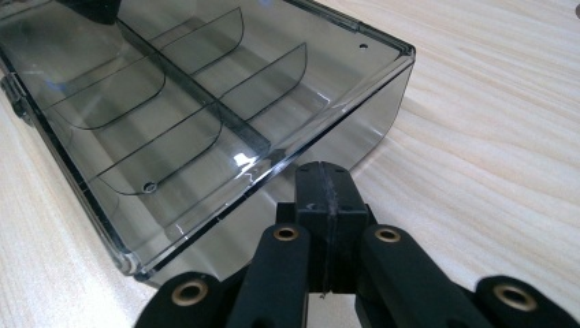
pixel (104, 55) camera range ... 218 millimeters.
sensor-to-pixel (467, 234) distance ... 122 millimeters.
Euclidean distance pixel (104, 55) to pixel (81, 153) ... 94 millimeters.
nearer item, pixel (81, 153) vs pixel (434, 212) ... Pixel (434, 212).
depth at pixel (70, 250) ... 132 millimeters.
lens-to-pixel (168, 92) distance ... 189 millimeters.
